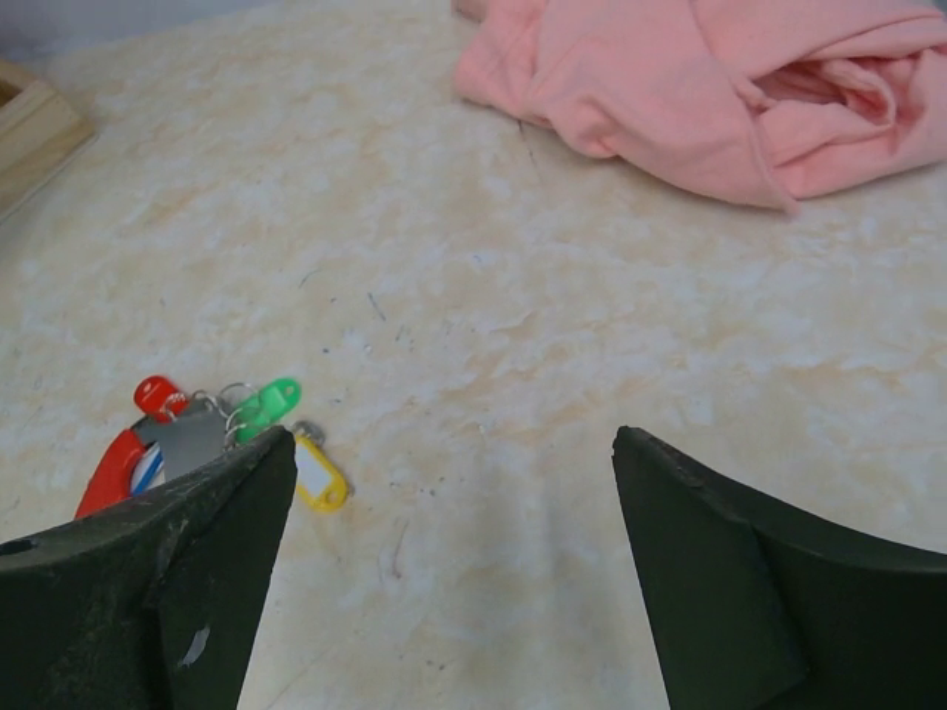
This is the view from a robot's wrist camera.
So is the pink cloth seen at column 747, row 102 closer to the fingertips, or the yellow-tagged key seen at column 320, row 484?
the yellow-tagged key
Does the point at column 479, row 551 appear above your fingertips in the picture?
no
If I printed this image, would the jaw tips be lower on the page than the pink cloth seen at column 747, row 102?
yes
